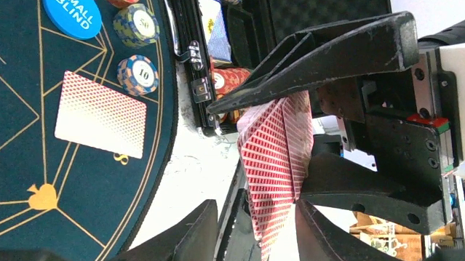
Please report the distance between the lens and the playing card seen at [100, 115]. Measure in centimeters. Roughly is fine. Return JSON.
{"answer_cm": 30}

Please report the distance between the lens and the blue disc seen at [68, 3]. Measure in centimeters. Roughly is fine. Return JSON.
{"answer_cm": 28}

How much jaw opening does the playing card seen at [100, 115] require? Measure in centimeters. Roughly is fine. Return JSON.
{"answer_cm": 8}

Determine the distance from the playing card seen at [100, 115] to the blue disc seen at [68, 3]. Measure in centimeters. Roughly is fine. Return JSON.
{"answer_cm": 10}

